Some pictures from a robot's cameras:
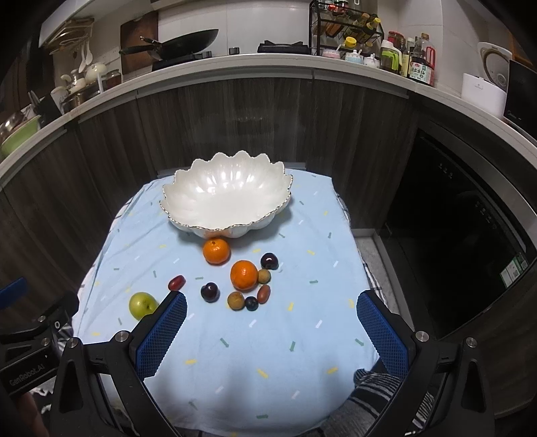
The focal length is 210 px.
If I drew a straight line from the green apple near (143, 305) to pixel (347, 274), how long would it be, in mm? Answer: 333 mm
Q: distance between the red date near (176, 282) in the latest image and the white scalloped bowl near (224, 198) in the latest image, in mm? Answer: 243 mm
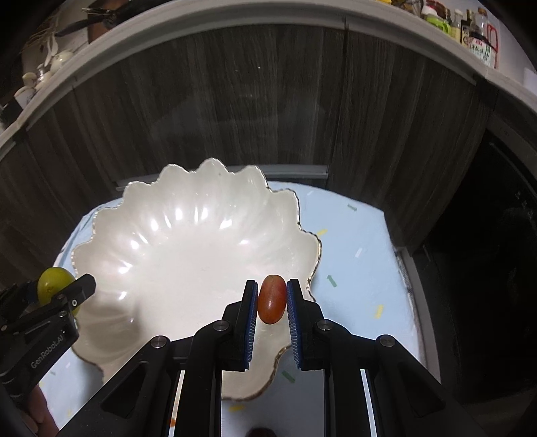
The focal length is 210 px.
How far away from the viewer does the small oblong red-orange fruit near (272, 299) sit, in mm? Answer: 107 mm
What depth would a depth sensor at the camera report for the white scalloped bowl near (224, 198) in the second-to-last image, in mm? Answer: 488 mm
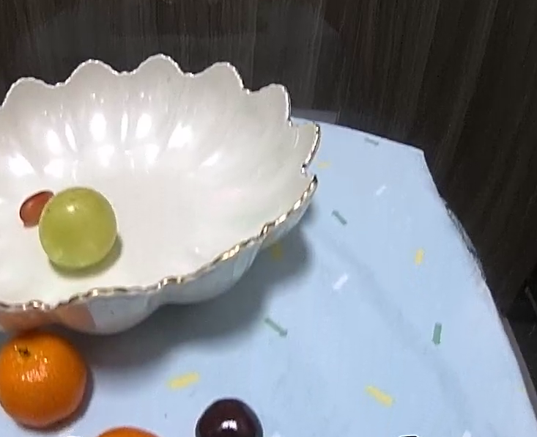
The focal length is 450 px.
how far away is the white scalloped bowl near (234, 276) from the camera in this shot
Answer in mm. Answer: 212 mm
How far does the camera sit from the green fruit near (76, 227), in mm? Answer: 242 mm
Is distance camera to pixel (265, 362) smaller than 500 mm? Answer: yes
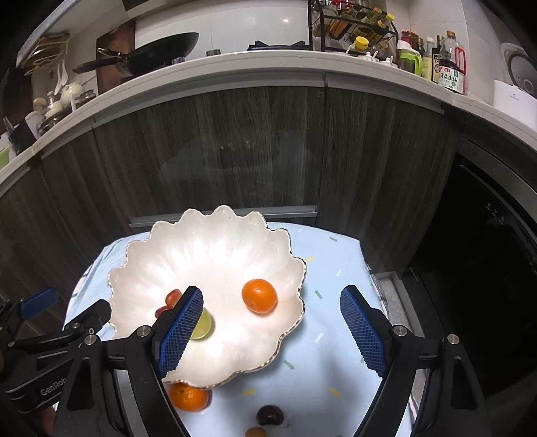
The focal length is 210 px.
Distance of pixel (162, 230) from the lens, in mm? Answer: 330 mm
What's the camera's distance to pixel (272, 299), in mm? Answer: 250 mm
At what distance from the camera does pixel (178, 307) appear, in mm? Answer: 87 mm
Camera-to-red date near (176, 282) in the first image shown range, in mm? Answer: 315 mm
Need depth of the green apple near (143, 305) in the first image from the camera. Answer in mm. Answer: 253 mm
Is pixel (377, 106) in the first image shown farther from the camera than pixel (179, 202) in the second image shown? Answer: yes
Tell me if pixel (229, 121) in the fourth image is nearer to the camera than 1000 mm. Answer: yes
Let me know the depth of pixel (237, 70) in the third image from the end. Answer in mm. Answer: 282 mm
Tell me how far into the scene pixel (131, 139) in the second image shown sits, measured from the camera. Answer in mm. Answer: 367 mm
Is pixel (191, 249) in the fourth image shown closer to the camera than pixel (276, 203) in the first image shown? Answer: yes
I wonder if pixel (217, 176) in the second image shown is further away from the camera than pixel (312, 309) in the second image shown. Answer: yes
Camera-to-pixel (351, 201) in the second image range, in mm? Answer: 286 mm
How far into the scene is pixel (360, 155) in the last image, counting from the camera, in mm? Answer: 463 mm
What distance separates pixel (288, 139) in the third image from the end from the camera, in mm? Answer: 400 mm
